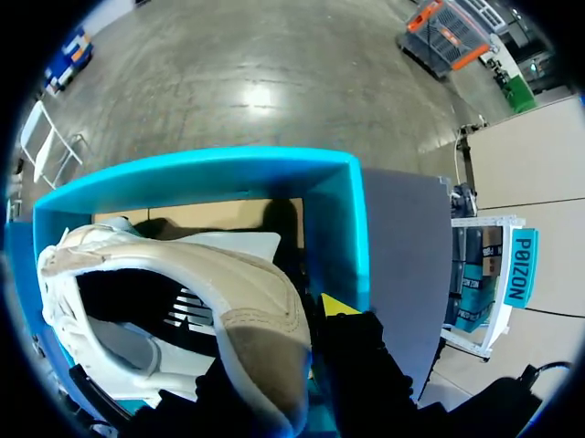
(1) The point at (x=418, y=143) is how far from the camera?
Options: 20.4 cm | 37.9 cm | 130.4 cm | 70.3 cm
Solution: 130.4 cm
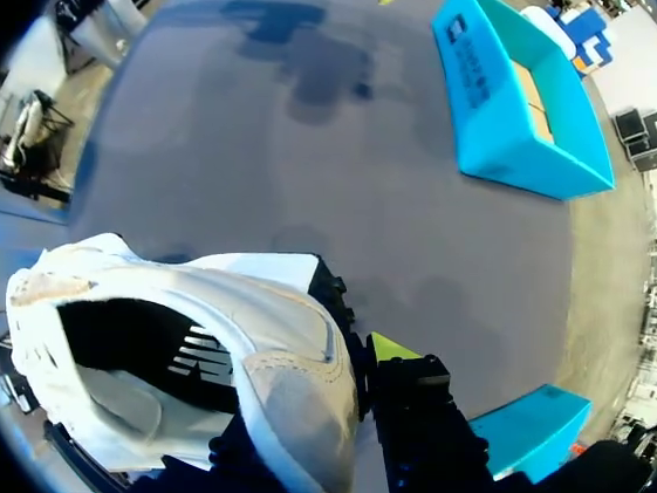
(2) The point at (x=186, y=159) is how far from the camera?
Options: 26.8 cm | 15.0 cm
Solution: 26.8 cm
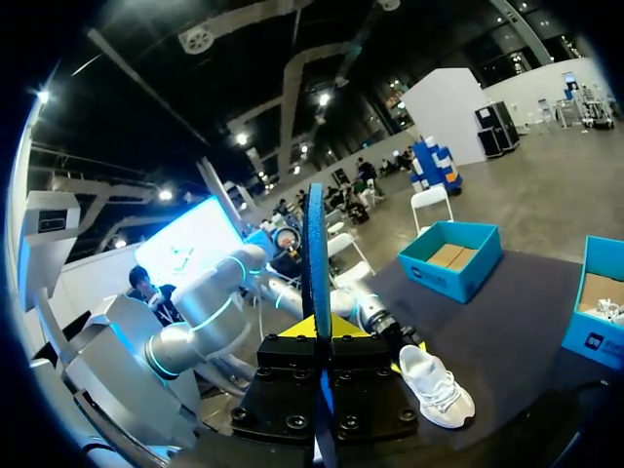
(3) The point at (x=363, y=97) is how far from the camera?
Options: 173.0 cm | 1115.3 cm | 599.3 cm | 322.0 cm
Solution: 599.3 cm
